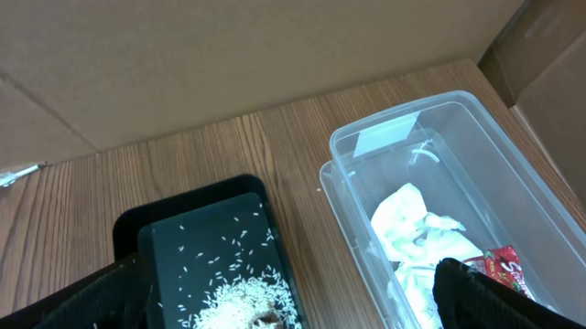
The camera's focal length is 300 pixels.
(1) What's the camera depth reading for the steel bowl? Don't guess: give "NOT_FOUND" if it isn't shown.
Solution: NOT_FOUND
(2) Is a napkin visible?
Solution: yes
